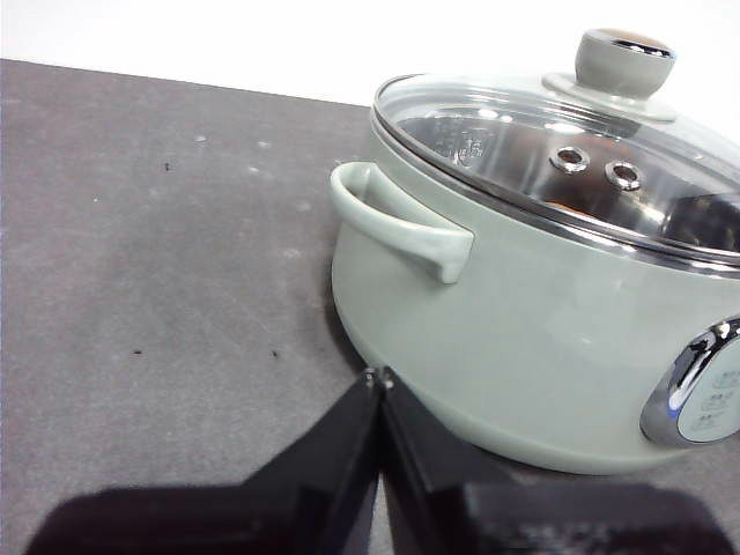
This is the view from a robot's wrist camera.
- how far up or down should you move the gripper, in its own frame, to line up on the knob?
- Up by 8.0 centimeters
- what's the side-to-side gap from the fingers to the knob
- Right by 11.2 centimeters
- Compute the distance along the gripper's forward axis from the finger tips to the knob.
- About 15.3 centimeters
